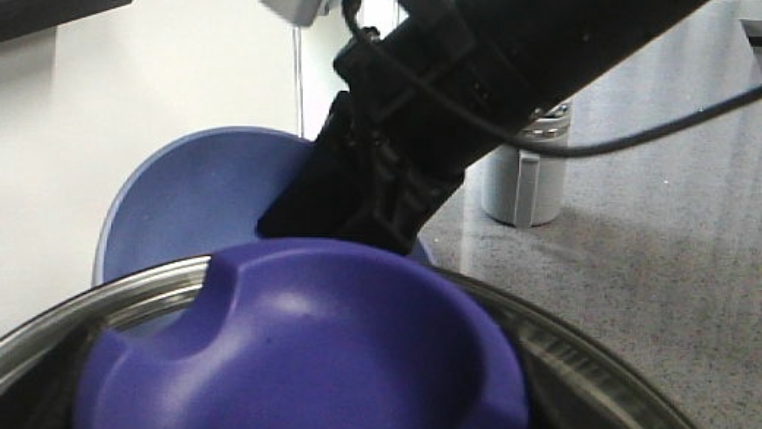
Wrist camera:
Q: Give the distance from the end effector fingertips to the blue saddle-shaped lid knob @ (331, 401).
a: 0.8 inches
b: 3.9 inches
c: 1.8 inches
d: 0.4 inches
A: a: 0.8 inches
